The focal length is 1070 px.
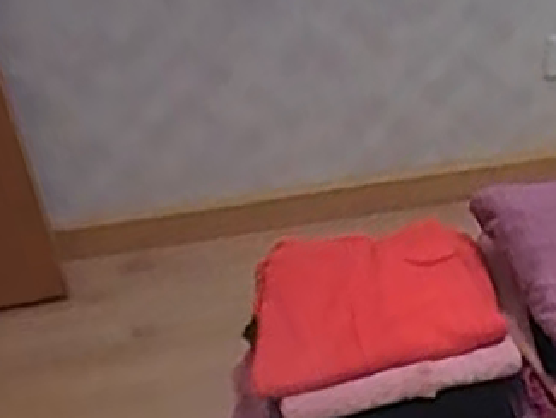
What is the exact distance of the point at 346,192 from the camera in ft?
7.142

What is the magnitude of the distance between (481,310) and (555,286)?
0.073m

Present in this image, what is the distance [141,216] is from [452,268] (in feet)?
3.847

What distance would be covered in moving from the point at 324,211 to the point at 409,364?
1.246 m

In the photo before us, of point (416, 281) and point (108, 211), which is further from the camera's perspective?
point (108, 211)

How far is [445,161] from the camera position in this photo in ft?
7.018

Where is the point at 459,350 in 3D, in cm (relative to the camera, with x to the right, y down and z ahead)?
(16.8, 13.1, 98.0)

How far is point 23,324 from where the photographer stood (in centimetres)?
210.2

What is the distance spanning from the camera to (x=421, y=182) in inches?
85.04

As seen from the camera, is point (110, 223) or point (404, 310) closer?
point (404, 310)

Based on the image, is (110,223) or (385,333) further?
(110,223)

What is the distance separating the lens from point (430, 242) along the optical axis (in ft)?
3.628

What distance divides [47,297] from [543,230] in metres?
1.326

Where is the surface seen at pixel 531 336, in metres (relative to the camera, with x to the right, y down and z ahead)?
(0.235, 0.118, 0.973)

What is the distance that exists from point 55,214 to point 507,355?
1294 mm

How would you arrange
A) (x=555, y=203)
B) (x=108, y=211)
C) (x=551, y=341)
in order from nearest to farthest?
(x=551, y=341)
(x=555, y=203)
(x=108, y=211)

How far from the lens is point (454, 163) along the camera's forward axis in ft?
7.013

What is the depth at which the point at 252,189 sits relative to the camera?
83.28 inches

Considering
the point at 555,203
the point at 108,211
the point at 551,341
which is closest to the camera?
the point at 551,341

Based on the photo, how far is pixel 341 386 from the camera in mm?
969

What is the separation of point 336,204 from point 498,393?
123.9cm

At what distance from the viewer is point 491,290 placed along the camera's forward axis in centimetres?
100.4

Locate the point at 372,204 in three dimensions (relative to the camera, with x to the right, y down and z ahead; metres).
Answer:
(0.195, -0.009, 2.211)
